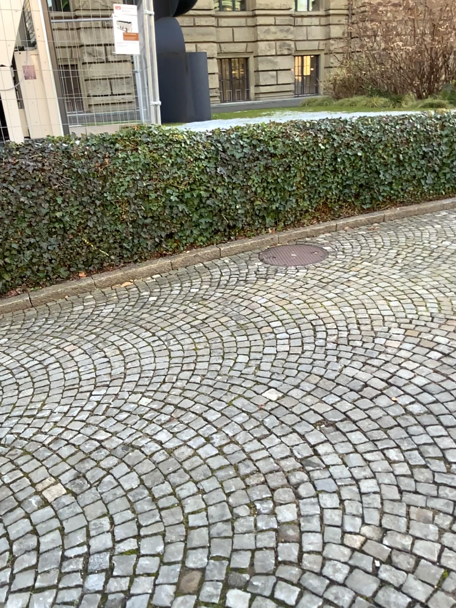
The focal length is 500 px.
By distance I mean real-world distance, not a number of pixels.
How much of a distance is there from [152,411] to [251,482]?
89cm

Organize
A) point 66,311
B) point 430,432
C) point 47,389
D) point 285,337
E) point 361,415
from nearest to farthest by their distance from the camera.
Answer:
1. point 430,432
2. point 361,415
3. point 47,389
4. point 285,337
5. point 66,311

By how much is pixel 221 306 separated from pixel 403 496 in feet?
8.09

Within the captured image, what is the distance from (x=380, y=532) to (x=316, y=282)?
2879 millimetres

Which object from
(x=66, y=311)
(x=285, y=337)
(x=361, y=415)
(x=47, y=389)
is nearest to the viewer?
(x=361, y=415)

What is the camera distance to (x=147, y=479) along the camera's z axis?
2.47 meters

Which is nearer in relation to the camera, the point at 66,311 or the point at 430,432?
the point at 430,432

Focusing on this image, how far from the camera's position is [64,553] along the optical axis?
6.81 feet

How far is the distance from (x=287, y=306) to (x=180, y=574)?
2.63 metres

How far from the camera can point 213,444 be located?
2.69 m

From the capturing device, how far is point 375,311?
13.2 ft

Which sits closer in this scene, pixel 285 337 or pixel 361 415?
pixel 361 415

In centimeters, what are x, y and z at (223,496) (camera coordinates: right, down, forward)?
(-2, 92, 231)

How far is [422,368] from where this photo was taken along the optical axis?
319 cm

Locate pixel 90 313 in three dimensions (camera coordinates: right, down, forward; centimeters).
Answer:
(-124, 15, 455)

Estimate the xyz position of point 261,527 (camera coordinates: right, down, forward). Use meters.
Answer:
(0.14, 0.96, 2.10)

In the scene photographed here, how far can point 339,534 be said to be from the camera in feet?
6.66

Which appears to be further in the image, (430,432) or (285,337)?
(285,337)

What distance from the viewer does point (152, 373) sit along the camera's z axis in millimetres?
3455

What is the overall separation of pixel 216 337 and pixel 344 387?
1144mm

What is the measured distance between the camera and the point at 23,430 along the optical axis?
2.98m

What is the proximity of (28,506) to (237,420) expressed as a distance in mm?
1152

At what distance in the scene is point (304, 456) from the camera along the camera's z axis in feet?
8.27
